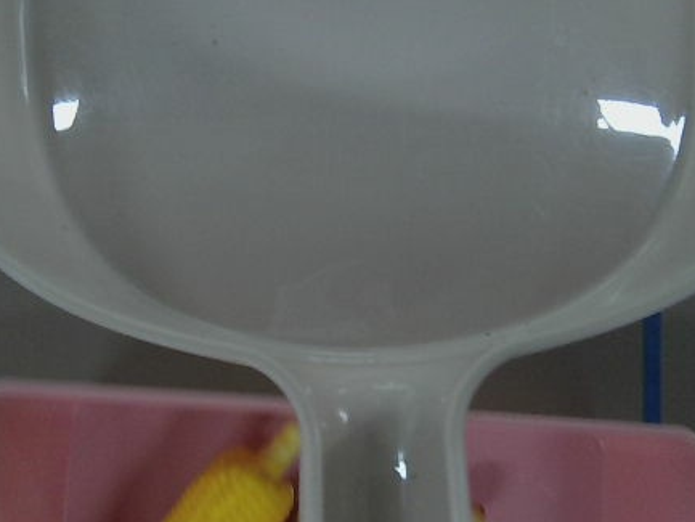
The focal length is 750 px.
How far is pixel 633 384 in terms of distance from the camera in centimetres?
43.7

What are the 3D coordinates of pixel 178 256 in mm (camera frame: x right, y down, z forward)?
(-47, -1, 208)

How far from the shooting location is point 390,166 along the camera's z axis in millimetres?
217

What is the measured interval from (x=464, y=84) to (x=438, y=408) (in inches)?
4.43

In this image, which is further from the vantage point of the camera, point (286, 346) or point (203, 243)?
point (203, 243)

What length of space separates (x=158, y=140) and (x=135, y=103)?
1.4 centimetres

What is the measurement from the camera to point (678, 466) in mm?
361

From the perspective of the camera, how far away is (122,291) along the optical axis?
19.2 cm

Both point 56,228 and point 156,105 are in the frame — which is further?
point 156,105

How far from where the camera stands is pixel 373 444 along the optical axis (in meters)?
0.147

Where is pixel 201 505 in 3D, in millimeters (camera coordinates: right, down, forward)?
(-73, 123, 368)

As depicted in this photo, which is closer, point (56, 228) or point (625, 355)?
point (56, 228)

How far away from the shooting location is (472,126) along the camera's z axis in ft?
0.722

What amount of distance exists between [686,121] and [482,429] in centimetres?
25.0

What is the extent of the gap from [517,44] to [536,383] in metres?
0.257

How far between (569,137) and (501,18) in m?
0.041

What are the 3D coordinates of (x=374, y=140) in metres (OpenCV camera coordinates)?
(0.008, -0.035, 0.219)

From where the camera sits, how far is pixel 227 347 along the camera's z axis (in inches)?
6.07

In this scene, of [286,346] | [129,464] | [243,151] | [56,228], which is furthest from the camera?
[129,464]

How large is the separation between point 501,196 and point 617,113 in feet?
0.140

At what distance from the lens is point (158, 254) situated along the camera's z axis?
0.682 feet

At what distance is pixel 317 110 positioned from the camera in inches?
8.71

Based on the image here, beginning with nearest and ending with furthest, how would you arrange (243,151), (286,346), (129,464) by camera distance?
(286,346) → (243,151) → (129,464)
